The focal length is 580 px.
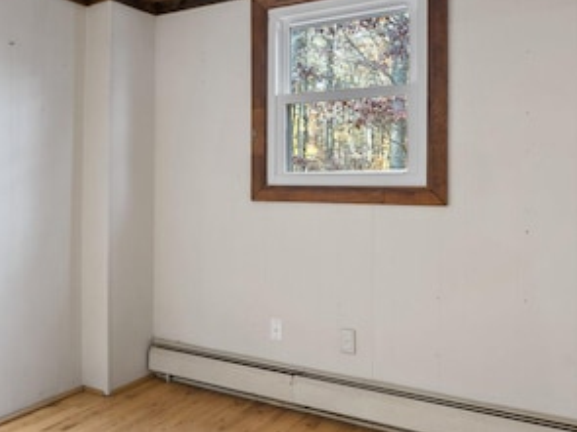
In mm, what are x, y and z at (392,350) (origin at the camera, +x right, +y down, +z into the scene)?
(490, 664, 3018)

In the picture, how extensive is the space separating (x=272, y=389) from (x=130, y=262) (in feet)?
3.66

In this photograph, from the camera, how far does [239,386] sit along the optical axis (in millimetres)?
3321

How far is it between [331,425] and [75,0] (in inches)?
108

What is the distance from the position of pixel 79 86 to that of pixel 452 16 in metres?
2.04

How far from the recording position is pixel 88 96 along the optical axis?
10.8 feet

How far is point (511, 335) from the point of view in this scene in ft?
9.15

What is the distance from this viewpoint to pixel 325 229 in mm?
3162

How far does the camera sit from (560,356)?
271cm

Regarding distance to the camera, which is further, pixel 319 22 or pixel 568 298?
pixel 319 22

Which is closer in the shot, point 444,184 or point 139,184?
point 444,184

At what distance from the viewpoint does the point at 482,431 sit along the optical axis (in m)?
2.77

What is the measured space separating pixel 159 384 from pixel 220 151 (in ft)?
4.84

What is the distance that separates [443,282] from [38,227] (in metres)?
2.11

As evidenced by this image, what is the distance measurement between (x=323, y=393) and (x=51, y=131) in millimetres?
2044

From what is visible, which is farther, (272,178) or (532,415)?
(272,178)

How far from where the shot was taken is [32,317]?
3.01 metres

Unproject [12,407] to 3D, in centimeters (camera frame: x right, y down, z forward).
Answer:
(-146, 101, 290)

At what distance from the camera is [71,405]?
3.12m

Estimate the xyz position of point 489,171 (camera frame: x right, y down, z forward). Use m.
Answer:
(0.89, -0.21, 2.81)

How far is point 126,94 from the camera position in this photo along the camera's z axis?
337 cm
